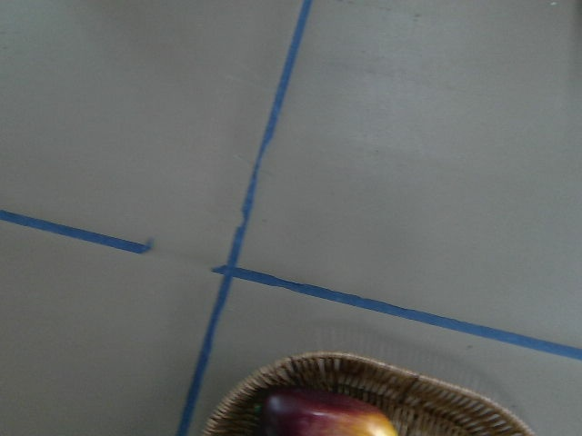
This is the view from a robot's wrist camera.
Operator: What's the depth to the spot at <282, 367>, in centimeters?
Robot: 36.0 cm
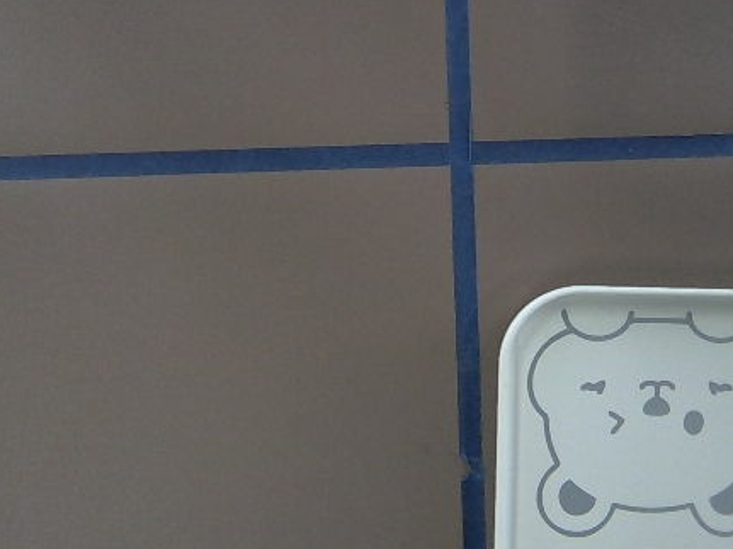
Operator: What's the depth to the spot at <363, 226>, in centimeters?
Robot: 34.0 cm
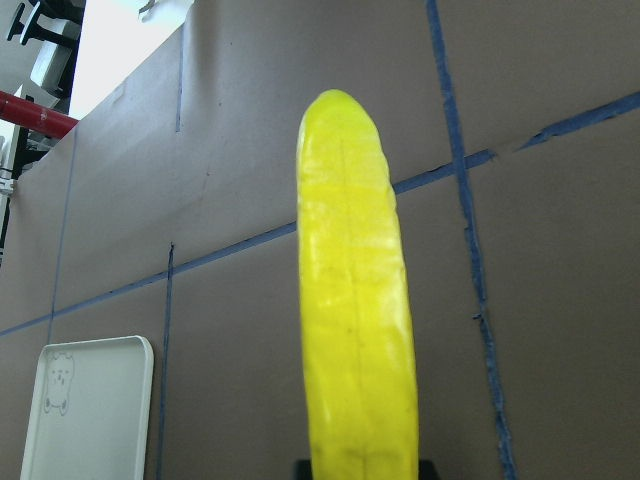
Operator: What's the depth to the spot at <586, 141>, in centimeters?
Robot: 28.9 cm
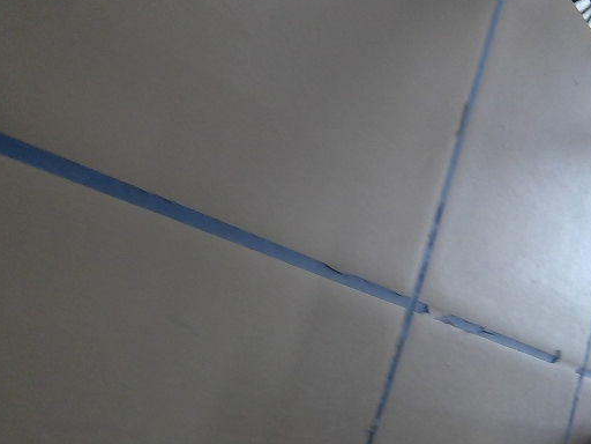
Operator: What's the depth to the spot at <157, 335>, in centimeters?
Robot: 32.0 cm
